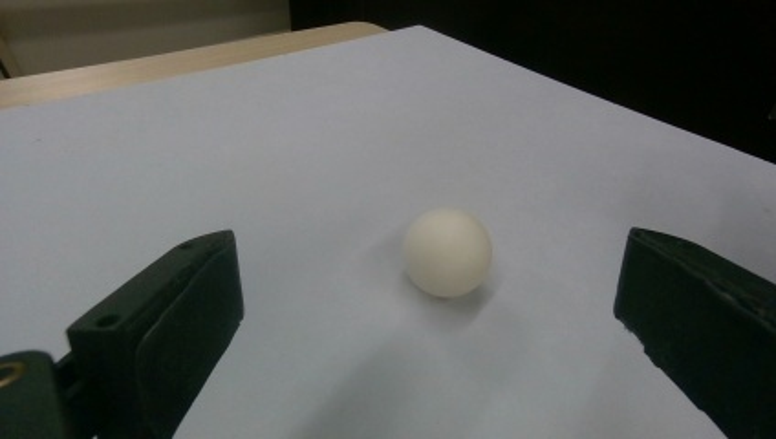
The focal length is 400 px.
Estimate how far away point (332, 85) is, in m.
0.341
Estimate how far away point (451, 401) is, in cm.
15.1
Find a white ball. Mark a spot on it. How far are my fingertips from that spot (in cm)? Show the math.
Where the fingertips would meet: pixel (422, 246), depth ≈ 11.4 cm
White ball: pixel (449, 249), depth ≈ 16.3 cm
Ahead = object depth - fingertip depth = 16.3 - 11.4 = 4.9 cm
Right of the fingertips ≈ 1.5 cm
Down from the fingertips ≈ 0.5 cm
Straight-line distance = √(ahead² + right² + down²) = √(4.9² + 1.5² + 0.5²) = 5.1 cm
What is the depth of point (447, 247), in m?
0.163
